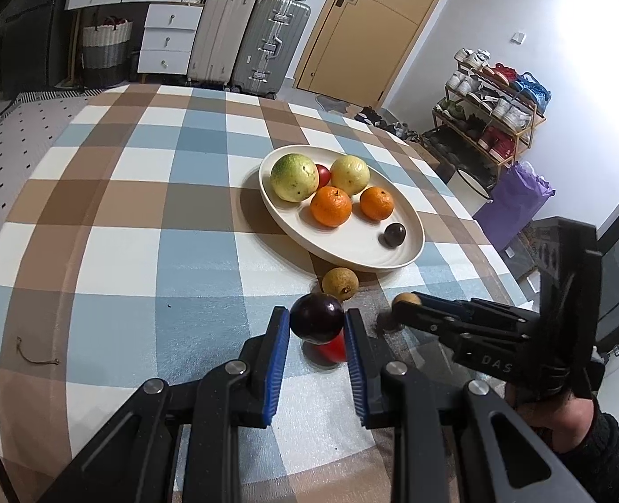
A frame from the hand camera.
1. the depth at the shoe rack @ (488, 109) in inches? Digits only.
46.1
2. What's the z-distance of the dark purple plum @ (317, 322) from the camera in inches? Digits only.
4.7
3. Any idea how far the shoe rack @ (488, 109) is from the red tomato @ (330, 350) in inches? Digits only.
66.0
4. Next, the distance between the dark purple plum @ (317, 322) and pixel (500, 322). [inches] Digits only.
7.0
